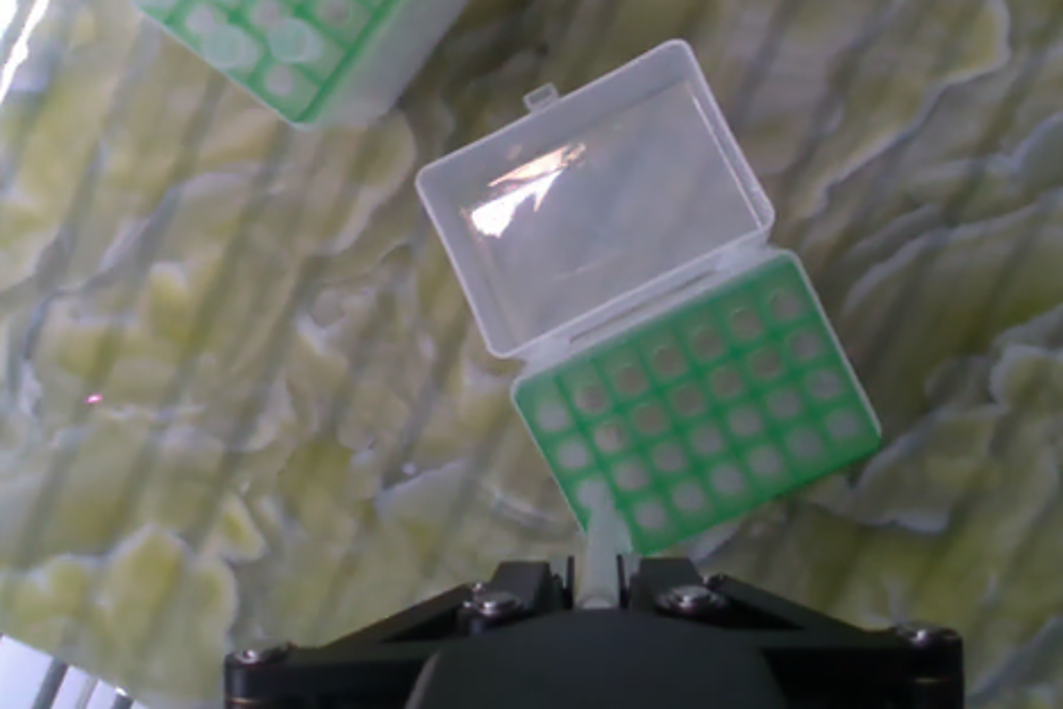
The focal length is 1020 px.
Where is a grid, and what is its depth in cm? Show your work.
Location: (700, 414)
Edges: (562, 483), (837, 347)
Span in pixels = √((837 - 562)² + (483 - 347)²) = 307 px
Real span ≈ 12.0 cm
Distance = focal length · real span / span in pixels = 1020 · 12.0 / 307 = 39.9 cm
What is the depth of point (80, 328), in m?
0.53
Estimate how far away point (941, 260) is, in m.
0.52
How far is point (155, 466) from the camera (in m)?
0.55
